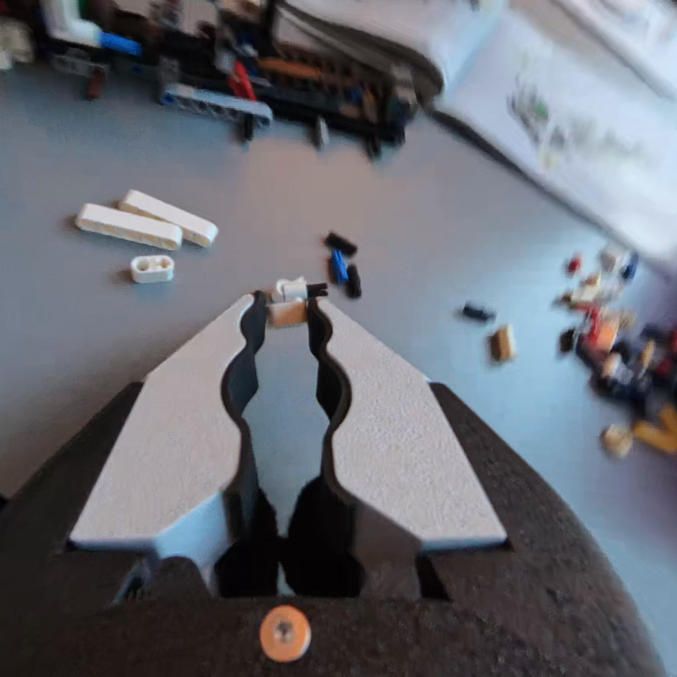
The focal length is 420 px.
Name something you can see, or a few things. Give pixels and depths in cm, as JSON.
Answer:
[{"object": "open instruction booklet", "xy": [550, 103], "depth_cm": 33.6}, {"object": "short white two-hole link", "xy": [153, 268], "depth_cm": 15.4}, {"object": "partly built model", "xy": [170, 43], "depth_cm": 17.7}]

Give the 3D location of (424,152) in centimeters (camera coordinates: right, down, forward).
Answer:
(4.8, -11.2, 26.1)

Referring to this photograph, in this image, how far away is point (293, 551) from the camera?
0.139 m

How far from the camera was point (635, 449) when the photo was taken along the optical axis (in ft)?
0.732

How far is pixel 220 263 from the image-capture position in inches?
6.92

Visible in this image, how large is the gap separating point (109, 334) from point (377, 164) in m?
0.172

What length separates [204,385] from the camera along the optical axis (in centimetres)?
9.1

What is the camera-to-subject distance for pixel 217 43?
0.592ft

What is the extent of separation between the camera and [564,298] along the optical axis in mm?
249

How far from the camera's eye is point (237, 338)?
107 mm

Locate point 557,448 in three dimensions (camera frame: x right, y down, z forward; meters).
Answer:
(0.097, 0.050, 0.205)

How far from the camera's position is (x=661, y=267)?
0.302 m

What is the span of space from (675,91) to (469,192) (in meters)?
0.331

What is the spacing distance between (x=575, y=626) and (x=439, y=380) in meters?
0.140

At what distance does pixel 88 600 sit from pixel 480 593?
0.173ft
